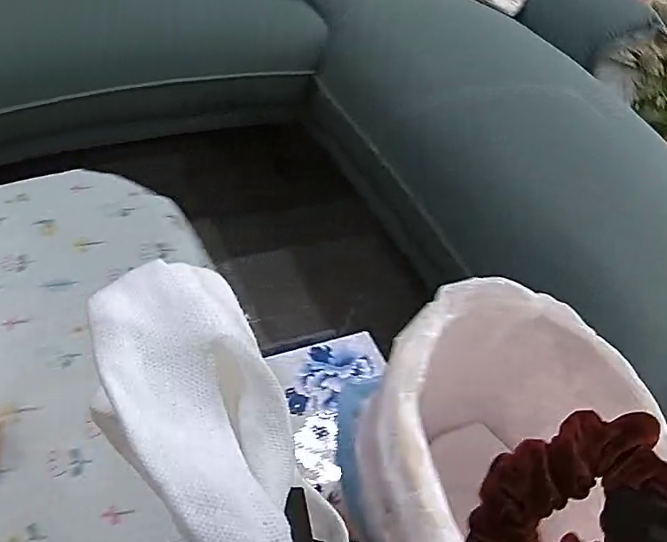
What is the direct line distance between point [537, 342] and point [28, 522] (mm)? -> 383 mm
I'd like the distance from the camera to point [480, 83]. Measure in mm. -> 821 mm
So how far away from us is point [28, 522] in this picture (mm)? -> 220 mm
Estimate the distance between the camera and point [537, 342]. Measure in mm. -> 422 mm
